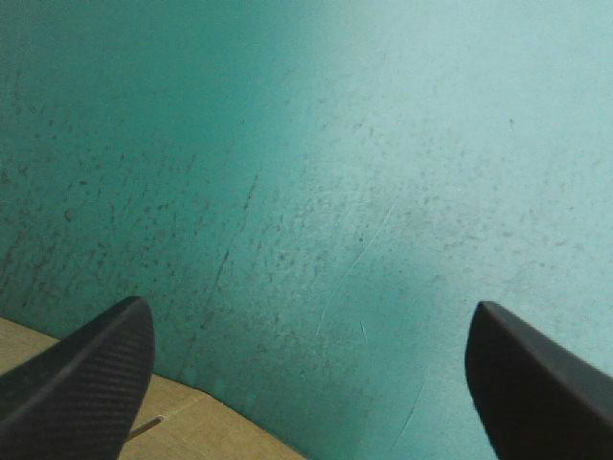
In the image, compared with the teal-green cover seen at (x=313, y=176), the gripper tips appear lower.
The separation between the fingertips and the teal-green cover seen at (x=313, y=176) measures 196 mm.
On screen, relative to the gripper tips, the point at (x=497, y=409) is lower.
